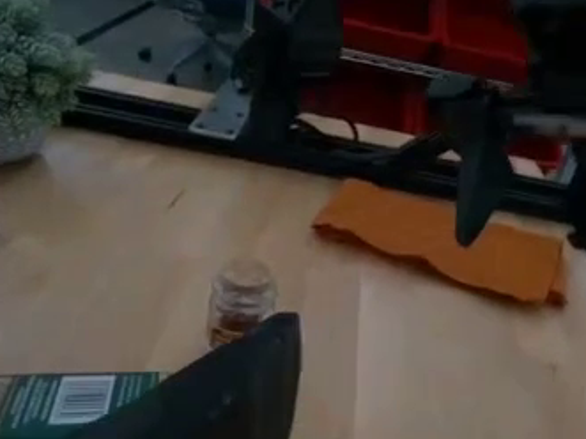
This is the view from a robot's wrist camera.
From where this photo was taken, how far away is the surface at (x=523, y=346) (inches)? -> 16
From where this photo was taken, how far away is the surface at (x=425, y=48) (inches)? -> 72
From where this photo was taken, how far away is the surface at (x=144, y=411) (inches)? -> 3
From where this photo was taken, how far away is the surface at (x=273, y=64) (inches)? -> 23
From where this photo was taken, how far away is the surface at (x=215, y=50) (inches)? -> 123
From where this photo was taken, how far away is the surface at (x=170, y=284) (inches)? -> 17
